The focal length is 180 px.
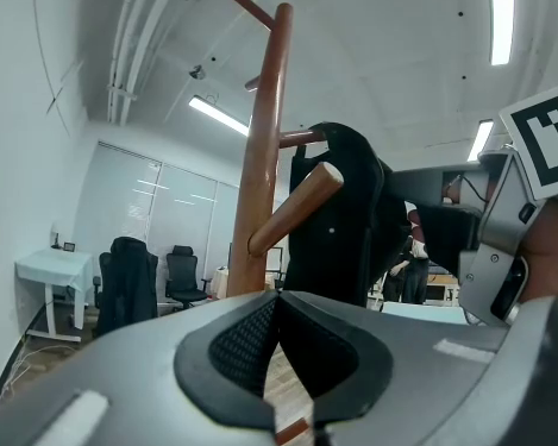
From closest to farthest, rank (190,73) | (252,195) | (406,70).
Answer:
(252,195)
(190,73)
(406,70)

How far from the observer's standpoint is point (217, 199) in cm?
322.4

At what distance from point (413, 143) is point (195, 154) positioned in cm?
451.0

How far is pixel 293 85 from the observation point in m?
2.31

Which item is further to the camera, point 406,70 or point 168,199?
point 168,199

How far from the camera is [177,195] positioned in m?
2.72

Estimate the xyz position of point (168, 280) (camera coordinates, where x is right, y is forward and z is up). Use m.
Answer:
(-1.549, 2.273, -0.831)

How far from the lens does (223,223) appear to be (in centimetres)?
329.8

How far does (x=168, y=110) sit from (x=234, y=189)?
1.92 metres

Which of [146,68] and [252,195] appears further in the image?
[146,68]

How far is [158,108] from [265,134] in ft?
11.25

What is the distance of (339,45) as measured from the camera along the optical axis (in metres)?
1.55

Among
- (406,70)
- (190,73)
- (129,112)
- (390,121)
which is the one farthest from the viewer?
(390,121)

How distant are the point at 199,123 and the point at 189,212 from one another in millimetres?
1646

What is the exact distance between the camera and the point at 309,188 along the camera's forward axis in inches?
3.89

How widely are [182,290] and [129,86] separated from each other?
2.64 m

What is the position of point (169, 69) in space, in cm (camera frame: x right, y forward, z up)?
(-155.5, 175.6, 211.7)

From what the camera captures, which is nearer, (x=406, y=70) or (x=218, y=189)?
(x=406, y=70)

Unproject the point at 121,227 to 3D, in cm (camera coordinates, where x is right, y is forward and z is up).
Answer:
(-224.0, 209.7, -11.6)

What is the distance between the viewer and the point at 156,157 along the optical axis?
2.40 metres

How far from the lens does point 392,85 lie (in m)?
1.95

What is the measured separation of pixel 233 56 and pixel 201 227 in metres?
2.75

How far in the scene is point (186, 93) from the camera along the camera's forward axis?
2.23 m
